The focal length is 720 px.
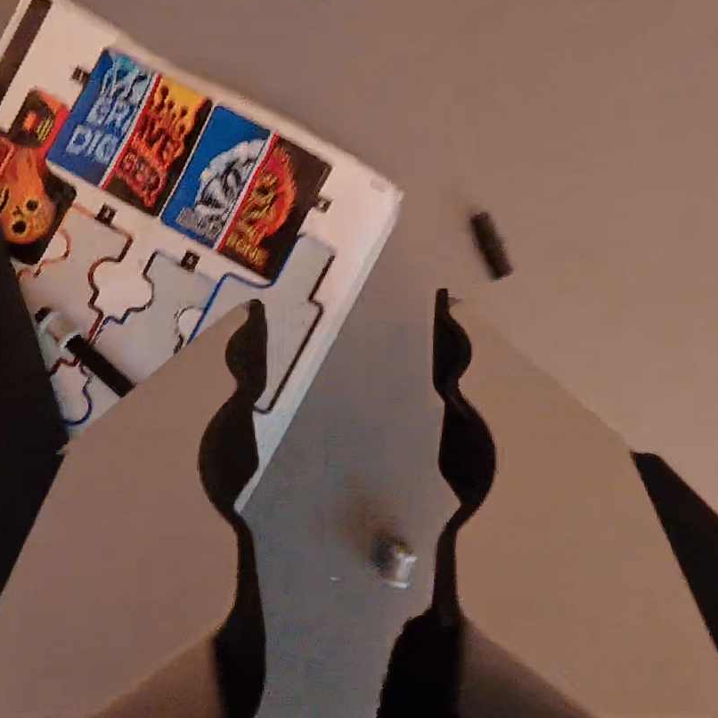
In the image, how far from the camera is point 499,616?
2.82 inches

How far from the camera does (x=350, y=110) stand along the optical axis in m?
0.18

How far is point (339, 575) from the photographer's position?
17.3 cm

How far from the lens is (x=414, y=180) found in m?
0.18

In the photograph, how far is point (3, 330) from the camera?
16.5 cm

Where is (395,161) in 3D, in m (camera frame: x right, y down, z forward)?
(0.009, -0.048, 0.178)

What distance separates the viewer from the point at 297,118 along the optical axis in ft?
0.59

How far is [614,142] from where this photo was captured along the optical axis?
0.582 ft

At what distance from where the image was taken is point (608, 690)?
6.5 centimetres

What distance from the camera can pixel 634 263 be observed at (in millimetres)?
176
